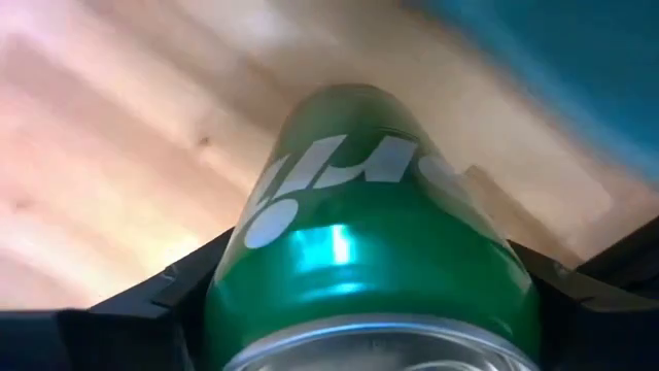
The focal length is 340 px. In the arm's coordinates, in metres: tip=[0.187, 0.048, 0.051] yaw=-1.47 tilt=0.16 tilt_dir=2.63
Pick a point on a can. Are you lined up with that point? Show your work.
Can: pixel (372, 229)
Spot straight below the gripper: (361, 163)
Error right in the picture ~ 0.001 m
Error up in the picture ~ 0.034 m (as if seen from straight overhead; perspective puts the point's pixel below the landing spot)
Picture right, in the arm's axes = (cos(yaw), sin(yaw)) = (cos(-1.47), sin(-1.47)) = (0.101, -0.995)
Picture up, in the arm's axes = (-sin(yaw), cos(yaw)) = (0.995, 0.101)
Move = error right * picture right + error up * picture up = 0.001 * (0.101, -0.995) + 0.034 * (0.995, 0.101) = (0.034, 0.002) m
New position = tip + move = (0.187, 0.048) + (0.034, 0.002) = (0.221, 0.050) m
Length of the move = sqrt(0.034**2 + 0.002**2) = 0.034 m
Lined up (within 0.02 m)? 0.034 >= 0.02, so no
